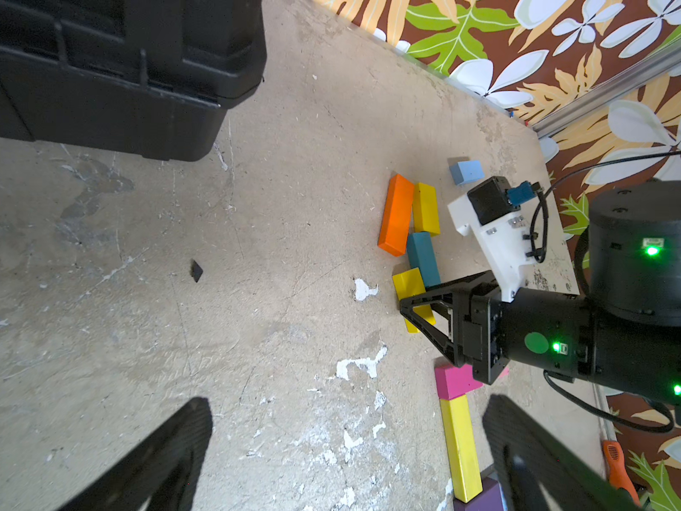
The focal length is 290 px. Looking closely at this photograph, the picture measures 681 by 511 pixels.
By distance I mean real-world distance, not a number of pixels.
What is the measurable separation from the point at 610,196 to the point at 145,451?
0.244 m

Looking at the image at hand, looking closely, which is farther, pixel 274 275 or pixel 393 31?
pixel 393 31

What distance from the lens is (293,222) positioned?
0.266 meters

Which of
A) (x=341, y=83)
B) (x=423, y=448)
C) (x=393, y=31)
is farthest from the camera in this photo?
(x=393, y=31)

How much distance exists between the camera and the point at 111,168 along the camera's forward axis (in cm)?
20.4

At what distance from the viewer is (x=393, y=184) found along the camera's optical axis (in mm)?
336

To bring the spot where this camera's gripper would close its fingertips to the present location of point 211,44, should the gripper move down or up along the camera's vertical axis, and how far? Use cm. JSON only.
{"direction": "up", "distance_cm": 13.8}

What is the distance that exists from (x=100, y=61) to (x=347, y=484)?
297 millimetres

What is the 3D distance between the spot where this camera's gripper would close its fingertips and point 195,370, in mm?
151

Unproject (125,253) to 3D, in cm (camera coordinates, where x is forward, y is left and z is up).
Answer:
(19.7, 14.3, 0.2)

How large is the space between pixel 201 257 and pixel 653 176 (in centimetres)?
79.3

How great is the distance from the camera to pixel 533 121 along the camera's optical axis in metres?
0.671

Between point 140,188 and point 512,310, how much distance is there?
0.291m

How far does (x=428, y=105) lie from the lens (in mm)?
429

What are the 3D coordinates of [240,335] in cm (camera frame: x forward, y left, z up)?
(22.2, 7.6, -5.7)

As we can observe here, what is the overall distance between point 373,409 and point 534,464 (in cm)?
21.1

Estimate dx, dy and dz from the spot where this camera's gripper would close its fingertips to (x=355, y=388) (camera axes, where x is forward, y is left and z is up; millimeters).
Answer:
(165, -9, -64)

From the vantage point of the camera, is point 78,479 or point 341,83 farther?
point 341,83

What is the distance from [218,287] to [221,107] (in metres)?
0.122

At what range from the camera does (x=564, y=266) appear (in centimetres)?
55.5

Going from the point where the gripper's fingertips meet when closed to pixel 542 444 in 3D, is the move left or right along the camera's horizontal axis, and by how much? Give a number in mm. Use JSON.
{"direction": "right", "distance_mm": 47}

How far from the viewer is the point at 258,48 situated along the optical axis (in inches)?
5.91

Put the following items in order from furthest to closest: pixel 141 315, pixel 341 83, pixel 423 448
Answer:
pixel 341 83 → pixel 423 448 → pixel 141 315

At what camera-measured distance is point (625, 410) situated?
0.554m

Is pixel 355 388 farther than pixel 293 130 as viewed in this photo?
No

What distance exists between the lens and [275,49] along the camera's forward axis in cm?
30.2

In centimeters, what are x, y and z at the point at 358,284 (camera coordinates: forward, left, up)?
(28.8, -1.9, -2.7)
